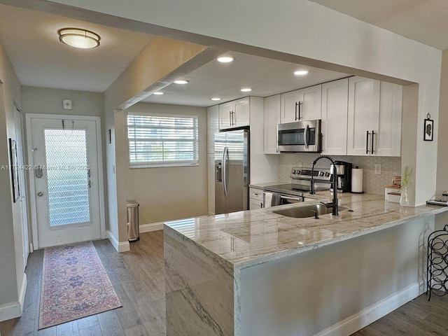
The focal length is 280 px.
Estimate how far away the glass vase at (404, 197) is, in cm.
265.8
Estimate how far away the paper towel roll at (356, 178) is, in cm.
351.2
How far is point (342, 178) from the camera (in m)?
3.602
